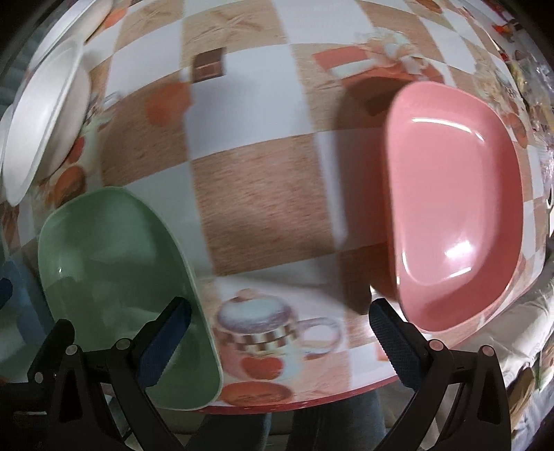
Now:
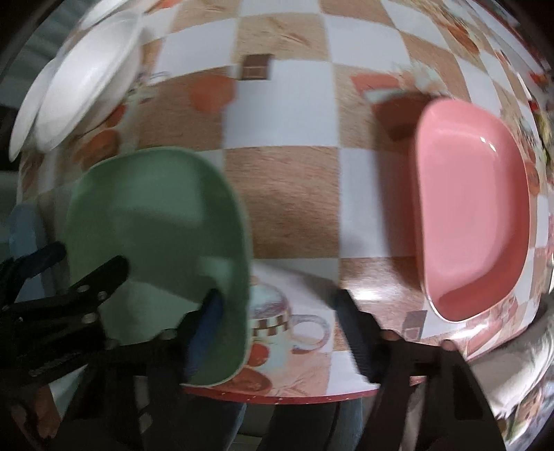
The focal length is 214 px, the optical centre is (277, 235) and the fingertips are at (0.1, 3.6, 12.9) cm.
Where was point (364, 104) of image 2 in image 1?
[333, 81]
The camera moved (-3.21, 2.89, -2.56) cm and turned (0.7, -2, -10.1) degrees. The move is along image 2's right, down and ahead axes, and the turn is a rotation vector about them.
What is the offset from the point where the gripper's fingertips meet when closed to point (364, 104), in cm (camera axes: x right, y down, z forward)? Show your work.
In image 1: (333, 81)
Lens distortion: too large to triangulate
Depth ≈ 11.4 cm
Right of the camera ≈ 5.8 cm
Down from the camera ≈ -8.7 cm
Offset = (right, down, depth) - fingertips = (5.8, -8.7, 11.4) - (0.1, 3.6, 12.9) = (5.7, -12.3, -1.5) cm
Is that point where the fingertips would close? no
